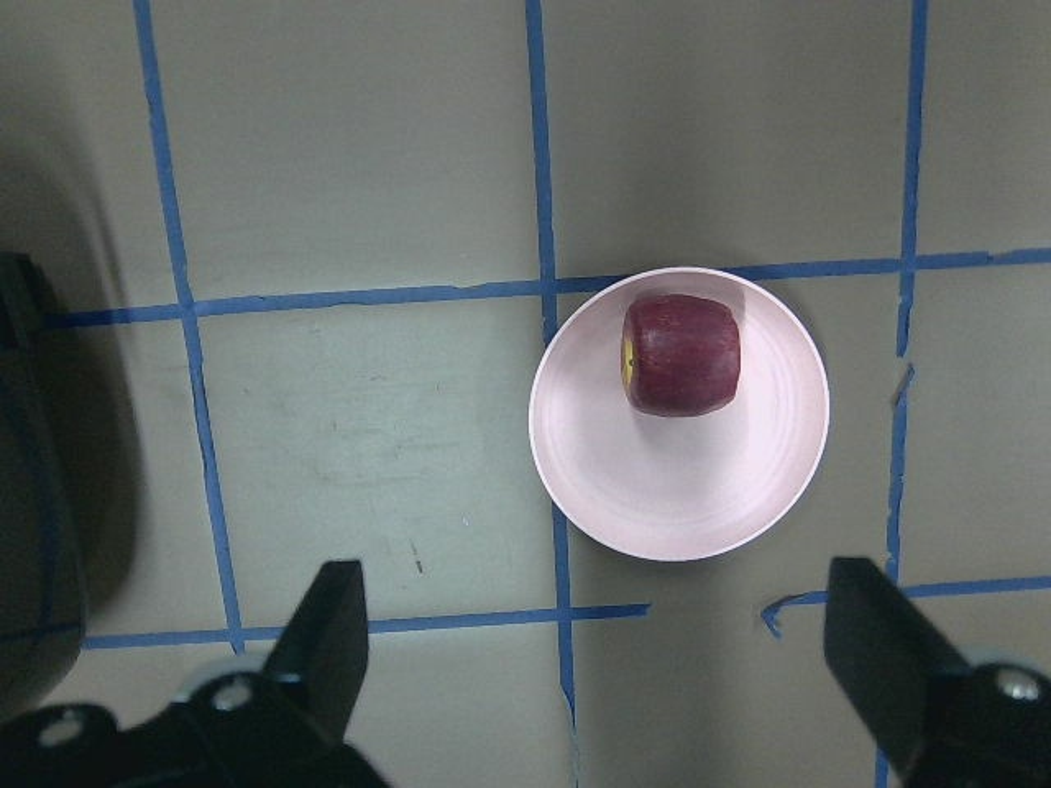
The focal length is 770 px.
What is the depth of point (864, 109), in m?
0.489
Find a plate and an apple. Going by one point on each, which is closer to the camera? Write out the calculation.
Plate: pixel (662, 488), depth ~ 53.5 cm
Apple: pixel (680, 340), depth ~ 44.0 cm
Depths: 44.0 < 53.5
Closer: apple
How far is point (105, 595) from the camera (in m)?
0.550
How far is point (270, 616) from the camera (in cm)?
55.6
